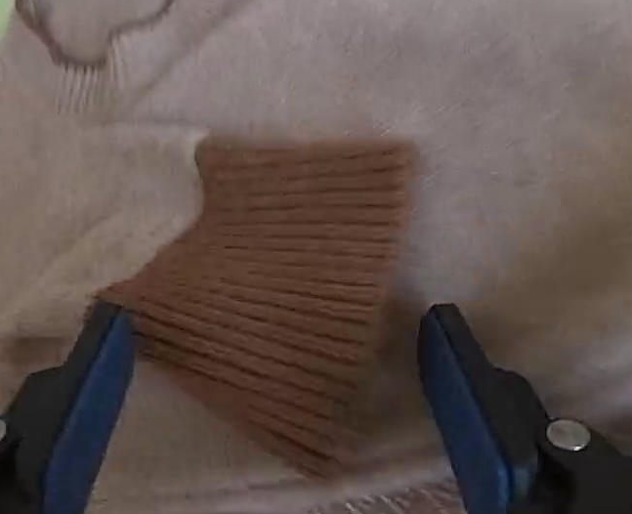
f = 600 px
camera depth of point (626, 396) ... 104 millimeters
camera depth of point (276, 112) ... 169 millimeters
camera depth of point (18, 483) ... 72 millimeters
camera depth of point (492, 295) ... 123 millimeters
